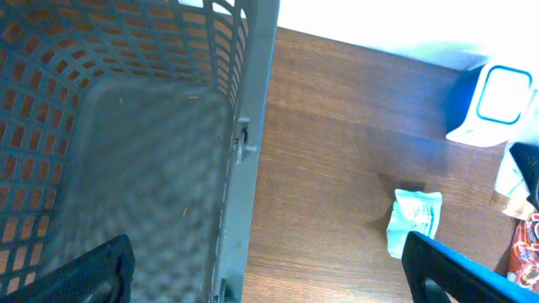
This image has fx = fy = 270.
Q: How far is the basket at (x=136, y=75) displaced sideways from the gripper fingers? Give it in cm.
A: Left by 21.5cm.
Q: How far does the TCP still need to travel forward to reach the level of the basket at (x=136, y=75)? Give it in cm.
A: 37.3cm.
